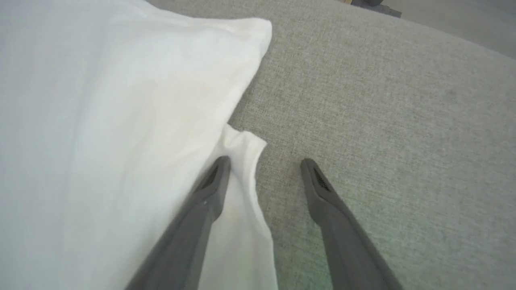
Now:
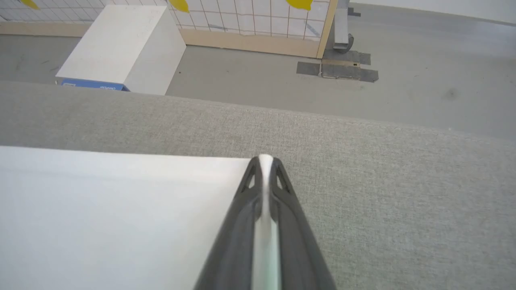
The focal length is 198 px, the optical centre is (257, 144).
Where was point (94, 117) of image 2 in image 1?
out of view
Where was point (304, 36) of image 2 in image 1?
out of view
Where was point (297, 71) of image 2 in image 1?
hidden
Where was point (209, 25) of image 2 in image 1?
out of view
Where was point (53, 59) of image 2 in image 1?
out of view
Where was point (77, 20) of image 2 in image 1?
out of view
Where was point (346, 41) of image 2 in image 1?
out of view
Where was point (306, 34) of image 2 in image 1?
out of view
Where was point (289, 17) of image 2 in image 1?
out of view
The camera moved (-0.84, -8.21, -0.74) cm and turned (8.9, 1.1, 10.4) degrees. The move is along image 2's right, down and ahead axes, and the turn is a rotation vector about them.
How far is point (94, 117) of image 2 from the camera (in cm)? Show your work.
Same point in image 1: out of view, so can't triangulate
Depth ≈ 18.0 cm
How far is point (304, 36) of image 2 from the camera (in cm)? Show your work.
Same point in image 1: out of view, so can't triangulate
Depth ≈ 58.7 cm
